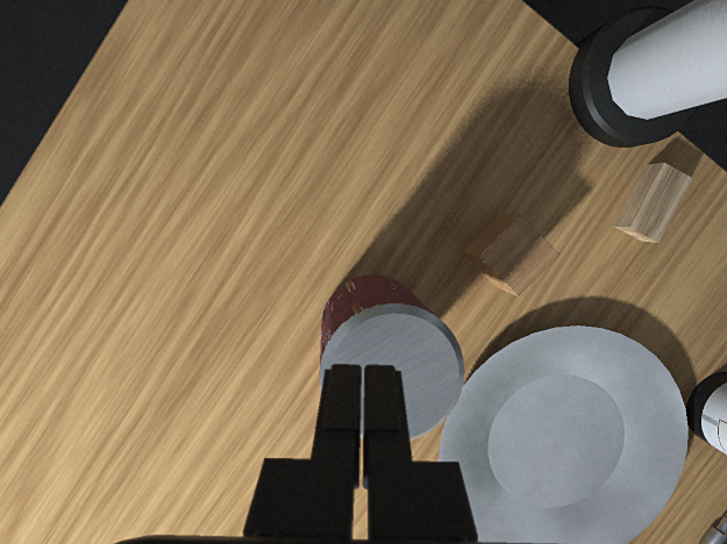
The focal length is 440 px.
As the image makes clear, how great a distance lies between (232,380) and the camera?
1.067 ft

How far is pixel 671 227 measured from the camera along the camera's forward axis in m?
0.338

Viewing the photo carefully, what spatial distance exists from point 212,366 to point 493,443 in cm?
22.3

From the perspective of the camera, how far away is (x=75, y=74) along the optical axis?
0.908 metres

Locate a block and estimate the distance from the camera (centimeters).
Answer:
(654, 202), 31.7 centimeters

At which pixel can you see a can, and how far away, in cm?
(398, 341), 21.7 cm

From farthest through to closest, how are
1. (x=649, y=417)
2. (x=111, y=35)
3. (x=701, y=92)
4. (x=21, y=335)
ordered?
(x=649, y=417)
(x=21, y=335)
(x=111, y=35)
(x=701, y=92)

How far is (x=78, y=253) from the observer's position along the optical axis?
0.304 metres

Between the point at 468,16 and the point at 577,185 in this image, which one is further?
the point at 577,185

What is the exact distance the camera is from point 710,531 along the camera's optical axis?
37.2 centimetres

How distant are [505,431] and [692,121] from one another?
1057 millimetres

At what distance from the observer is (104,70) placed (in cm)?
29.0

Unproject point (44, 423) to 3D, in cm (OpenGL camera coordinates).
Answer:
(-23.0, -11.0, -31.8)

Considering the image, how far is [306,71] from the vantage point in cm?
30.1

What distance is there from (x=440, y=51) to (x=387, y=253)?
5.68 inches

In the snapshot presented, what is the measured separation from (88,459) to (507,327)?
326mm

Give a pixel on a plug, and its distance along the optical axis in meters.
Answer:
(717, 535), 0.368 meters

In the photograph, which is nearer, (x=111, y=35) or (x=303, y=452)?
(x=111, y=35)

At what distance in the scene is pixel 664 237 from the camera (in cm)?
33.9

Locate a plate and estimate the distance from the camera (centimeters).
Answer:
(568,439), 35.0 centimeters

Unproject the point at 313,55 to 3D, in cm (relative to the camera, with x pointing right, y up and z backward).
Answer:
(-3.4, 14.7, -30.0)
